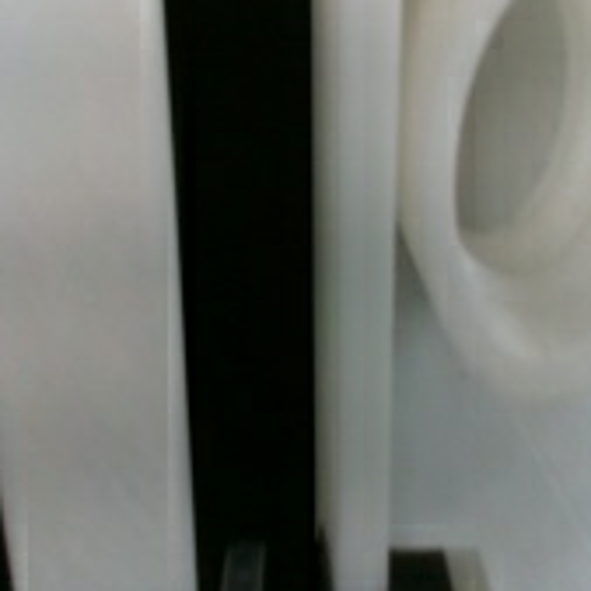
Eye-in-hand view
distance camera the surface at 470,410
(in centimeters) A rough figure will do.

9cm

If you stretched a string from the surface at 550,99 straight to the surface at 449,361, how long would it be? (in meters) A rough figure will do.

0.03m

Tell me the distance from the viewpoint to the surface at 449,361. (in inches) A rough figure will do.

4in

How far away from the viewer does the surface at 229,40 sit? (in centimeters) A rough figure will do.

9cm

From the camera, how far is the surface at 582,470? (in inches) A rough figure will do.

4in

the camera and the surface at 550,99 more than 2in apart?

Yep

